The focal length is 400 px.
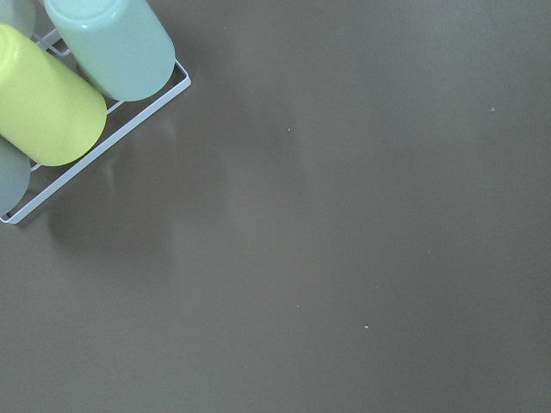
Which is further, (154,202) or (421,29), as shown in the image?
(421,29)

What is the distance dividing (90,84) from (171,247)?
16.0cm

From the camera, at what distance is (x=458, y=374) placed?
0.378 metres

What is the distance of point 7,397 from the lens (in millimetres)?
367

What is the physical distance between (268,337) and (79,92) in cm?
26.4

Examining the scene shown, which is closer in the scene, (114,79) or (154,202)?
(114,79)

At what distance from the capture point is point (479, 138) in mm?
410

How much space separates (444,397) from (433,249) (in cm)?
13.9

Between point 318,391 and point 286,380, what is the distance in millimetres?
31

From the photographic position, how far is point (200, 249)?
38.9 cm

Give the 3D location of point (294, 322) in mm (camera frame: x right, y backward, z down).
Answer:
(17, -382, 108)

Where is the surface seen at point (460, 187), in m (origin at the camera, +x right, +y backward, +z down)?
(0.185, -0.403, -0.022)

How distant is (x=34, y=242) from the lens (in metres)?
0.387

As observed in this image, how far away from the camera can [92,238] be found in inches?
15.31

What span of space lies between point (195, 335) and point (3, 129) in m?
0.232

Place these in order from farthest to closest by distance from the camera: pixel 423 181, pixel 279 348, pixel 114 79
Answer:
1. pixel 423 181
2. pixel 279 348
3. pixel 114 79

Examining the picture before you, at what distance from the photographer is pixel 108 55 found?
0.281 metres

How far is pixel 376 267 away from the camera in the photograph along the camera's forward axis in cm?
39.0

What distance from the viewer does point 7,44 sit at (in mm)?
253

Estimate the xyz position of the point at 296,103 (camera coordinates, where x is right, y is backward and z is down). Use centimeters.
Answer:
(2.1, -41.1, -10.8)

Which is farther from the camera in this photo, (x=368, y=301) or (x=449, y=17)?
(x=449, y=17)

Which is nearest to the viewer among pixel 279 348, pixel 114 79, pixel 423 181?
pixel 114 79

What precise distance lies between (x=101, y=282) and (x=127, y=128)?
15.2cm
